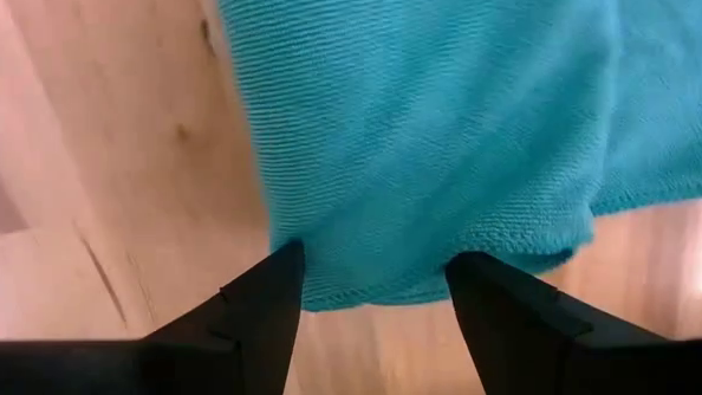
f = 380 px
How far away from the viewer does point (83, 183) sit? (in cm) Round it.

approximately 11 cm

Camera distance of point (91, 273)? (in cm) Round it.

approximately 12 cm

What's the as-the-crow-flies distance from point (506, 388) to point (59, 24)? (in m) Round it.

approximately 0.13 m

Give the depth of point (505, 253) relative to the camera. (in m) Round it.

approximately 0.10 m

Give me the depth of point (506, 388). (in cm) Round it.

approximately 8 cm

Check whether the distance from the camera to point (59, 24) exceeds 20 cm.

nope

